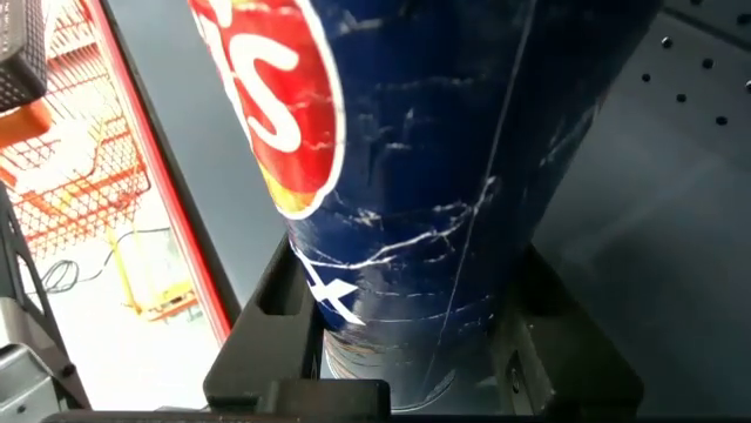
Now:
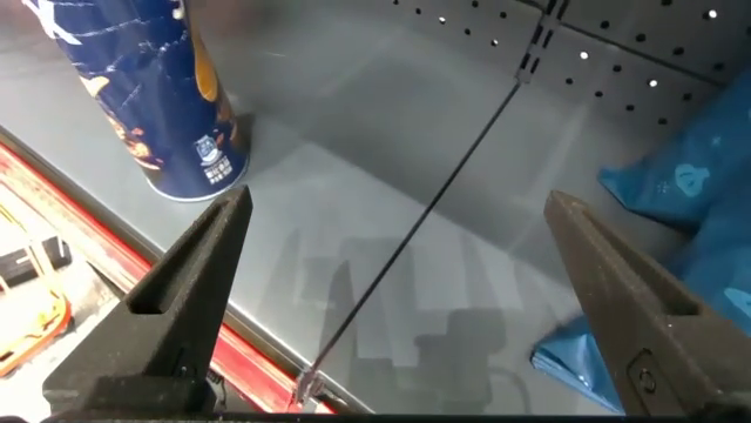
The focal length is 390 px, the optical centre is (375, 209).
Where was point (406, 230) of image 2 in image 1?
out of view
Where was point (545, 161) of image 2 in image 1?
out of view
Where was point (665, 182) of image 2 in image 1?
out of view
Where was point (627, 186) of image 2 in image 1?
out of view
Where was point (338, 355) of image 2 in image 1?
out of view
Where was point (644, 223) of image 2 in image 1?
out of view
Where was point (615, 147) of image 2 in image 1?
out of view
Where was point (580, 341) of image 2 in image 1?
out of view
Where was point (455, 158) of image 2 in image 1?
out of view
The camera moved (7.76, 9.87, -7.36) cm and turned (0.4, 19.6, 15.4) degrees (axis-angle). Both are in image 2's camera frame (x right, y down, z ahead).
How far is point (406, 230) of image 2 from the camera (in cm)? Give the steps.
Same point in image 1: out of view, so can't triangulate
Depth by eye ≈ 26.5 cm
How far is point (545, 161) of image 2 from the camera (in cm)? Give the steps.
Same point in image 1: out of view, so can't triangulate
Depth by eye ≈ 30.9 cm
